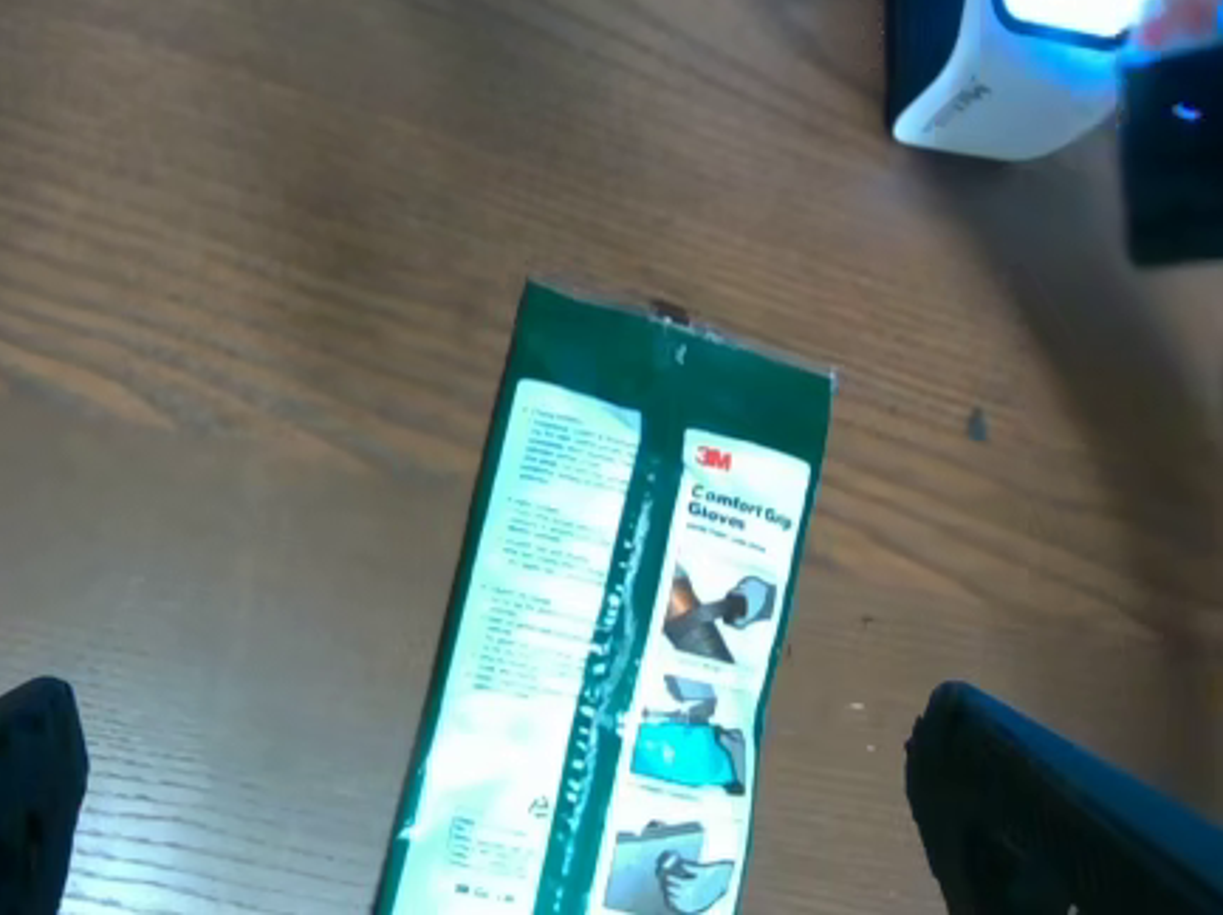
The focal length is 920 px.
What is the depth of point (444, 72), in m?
0.382
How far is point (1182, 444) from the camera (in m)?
0.442
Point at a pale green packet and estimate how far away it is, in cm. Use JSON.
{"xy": [611, 645], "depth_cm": 35.0}
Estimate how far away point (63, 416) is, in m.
0.330
